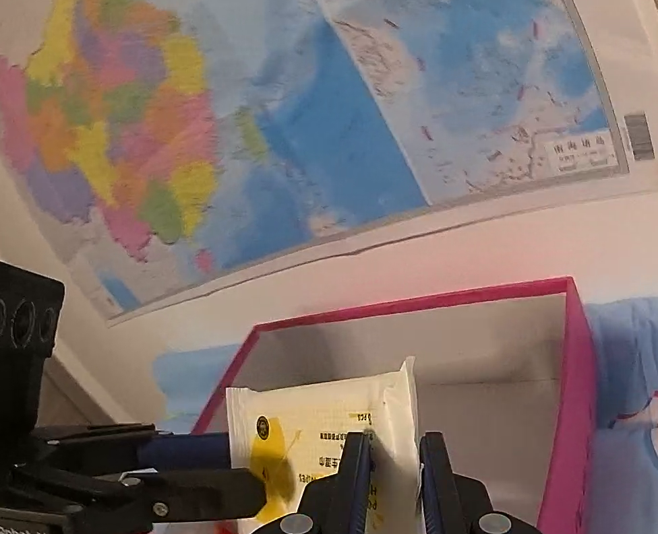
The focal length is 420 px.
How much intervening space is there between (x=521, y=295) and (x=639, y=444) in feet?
0.415

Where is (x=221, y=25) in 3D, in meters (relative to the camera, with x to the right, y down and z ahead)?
(-0.086, -0.183, 0.267)

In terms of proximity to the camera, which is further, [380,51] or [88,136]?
[88,136]

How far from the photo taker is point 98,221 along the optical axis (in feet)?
1.794

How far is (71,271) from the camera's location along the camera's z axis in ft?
2.483

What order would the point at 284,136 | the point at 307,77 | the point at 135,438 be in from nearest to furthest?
the point at 135,438 < the point at 307,77 < the point at 284,136

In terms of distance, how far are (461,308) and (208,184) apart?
0.253 metres

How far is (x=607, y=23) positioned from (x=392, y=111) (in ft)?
0.461

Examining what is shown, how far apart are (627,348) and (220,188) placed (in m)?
0.352

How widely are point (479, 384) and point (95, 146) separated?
0.495 m

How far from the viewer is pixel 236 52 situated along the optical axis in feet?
0.900

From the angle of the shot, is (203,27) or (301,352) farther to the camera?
(301,352)

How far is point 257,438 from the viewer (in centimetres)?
16.8

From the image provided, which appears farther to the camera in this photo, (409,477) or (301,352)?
(301,352)

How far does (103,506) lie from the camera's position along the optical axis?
10.4cm

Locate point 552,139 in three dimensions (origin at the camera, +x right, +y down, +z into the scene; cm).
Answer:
(12.2, -7.8, 20.5)

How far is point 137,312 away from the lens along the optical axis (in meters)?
0.671

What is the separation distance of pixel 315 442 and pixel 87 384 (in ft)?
5.072

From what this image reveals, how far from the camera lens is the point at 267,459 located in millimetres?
160

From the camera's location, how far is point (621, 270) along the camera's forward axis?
221 mm

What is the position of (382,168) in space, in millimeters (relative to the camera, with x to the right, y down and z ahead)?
(35, -68, 278)

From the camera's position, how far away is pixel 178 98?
1.076ft

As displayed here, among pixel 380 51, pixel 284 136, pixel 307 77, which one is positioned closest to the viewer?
pixel 380 51
